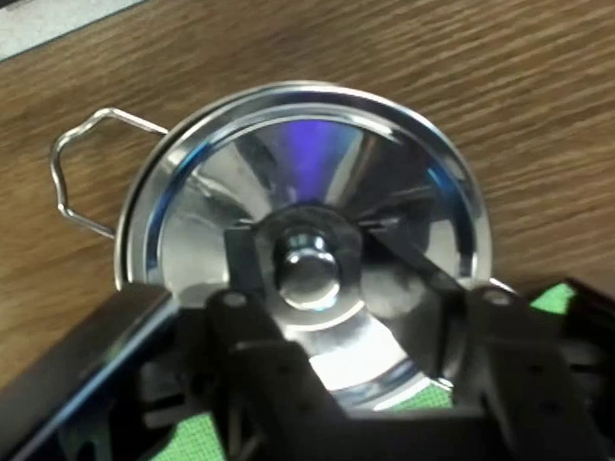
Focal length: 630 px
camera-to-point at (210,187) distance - 17.2 cm
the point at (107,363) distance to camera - 10.0 cm
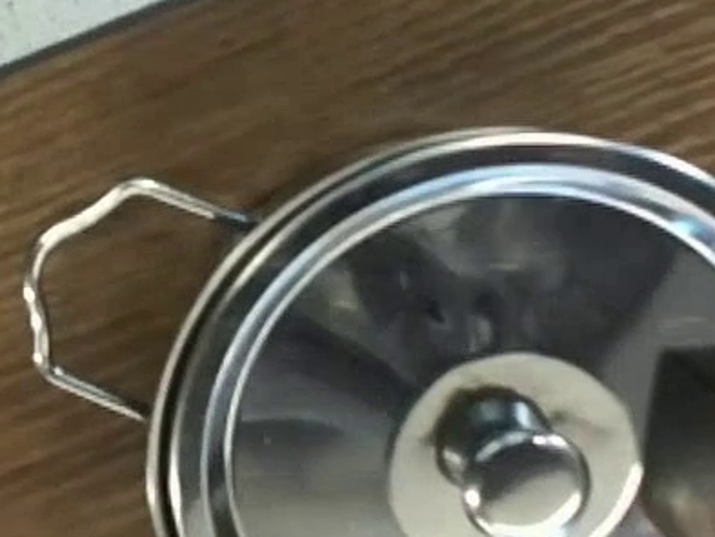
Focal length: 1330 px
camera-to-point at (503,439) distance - 19.9 cm
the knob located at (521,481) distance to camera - 19.9 cm
